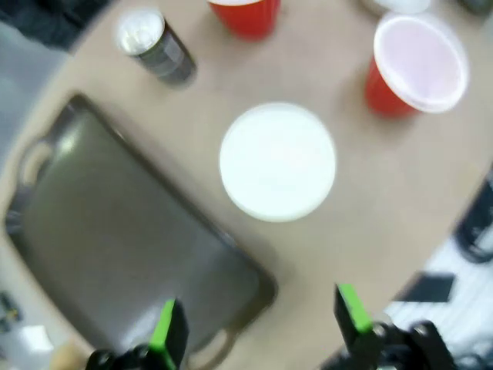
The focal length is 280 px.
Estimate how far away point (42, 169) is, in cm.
31.8
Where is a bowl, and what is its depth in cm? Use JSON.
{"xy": [276, 160], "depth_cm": 25.8}
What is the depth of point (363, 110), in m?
0.291
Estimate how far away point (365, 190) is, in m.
0.294
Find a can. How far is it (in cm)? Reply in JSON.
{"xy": [155, 48], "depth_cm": 23.3}
